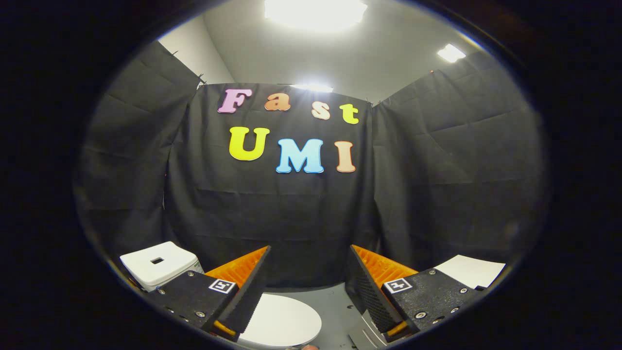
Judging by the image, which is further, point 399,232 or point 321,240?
point 321,240

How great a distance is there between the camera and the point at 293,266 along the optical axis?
3.413 feet

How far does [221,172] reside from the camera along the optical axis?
1.044 m

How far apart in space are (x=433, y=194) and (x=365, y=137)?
0.869 m

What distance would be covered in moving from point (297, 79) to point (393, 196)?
337.3cm

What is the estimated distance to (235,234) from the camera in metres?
0.990

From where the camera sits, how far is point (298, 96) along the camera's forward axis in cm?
135.1

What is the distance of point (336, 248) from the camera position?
115.9 centimetres

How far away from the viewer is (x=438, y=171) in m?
0.728

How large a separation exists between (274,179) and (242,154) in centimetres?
34.0

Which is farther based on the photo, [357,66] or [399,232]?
[357,66]

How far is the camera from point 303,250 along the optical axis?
3.561 feet

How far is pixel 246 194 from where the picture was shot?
1.067 meters

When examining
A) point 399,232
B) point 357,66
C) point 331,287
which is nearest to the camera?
point 399,232

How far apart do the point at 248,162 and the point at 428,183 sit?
1.249 meters

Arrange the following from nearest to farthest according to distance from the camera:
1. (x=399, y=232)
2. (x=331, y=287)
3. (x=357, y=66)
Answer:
(x=399, y=232), (x=331, y=287), (x=357, y=66)

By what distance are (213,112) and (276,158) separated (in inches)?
31.51

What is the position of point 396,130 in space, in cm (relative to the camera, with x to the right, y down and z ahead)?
(65.1, -47.0, 109.9)

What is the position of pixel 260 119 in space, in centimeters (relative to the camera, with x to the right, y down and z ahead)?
(-47.4, -61.9, 122.8)

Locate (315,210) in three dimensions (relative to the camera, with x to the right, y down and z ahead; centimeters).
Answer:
(0.1, 24.7, 116.3)

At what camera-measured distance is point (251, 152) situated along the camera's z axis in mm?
1147

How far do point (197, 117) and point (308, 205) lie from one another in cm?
131.1

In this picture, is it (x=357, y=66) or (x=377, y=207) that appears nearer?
(x=377, y=207)
